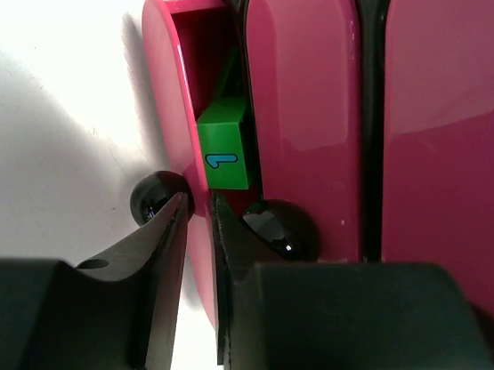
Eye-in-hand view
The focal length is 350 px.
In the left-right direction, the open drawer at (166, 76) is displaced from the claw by 0.013 meters left.
